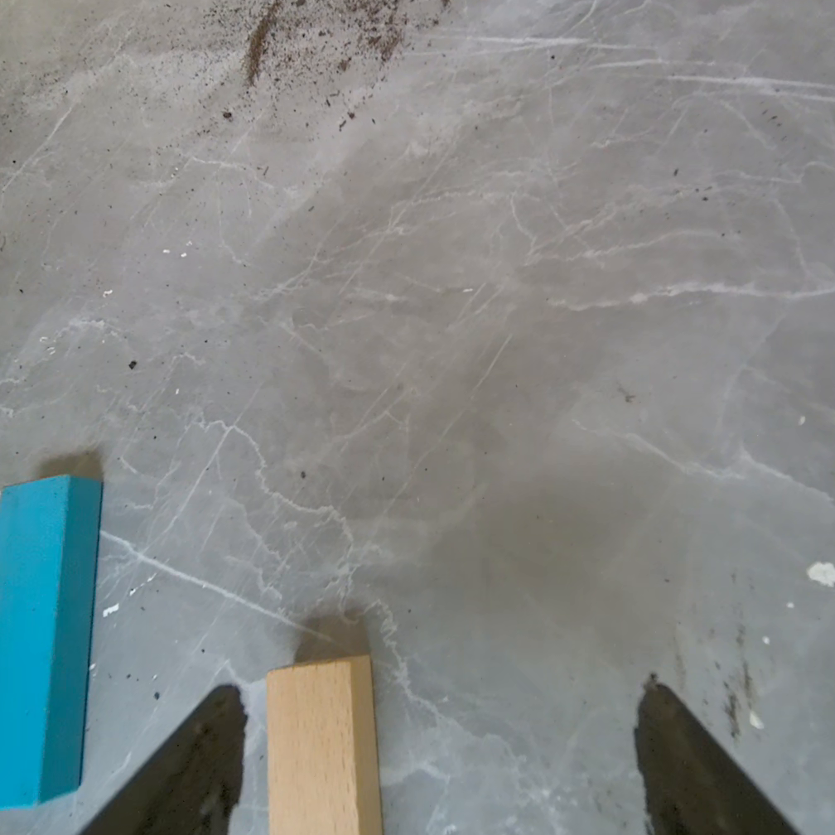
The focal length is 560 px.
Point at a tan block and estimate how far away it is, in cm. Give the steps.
Location: (321, 778)
Opposite edges: (268, 775), (379, 772)
Size in pixels = sqrt((379 - 268)^2 + (775 - 772)^2) = 111 px
Actual size ≈ 2.9 cm
Depth = focal length * actual size / size in pixels = 560 * 2.9 / 111 = 14.6 cm
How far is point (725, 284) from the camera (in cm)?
15.9
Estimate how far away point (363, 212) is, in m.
0.203
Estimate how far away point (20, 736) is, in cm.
16.6
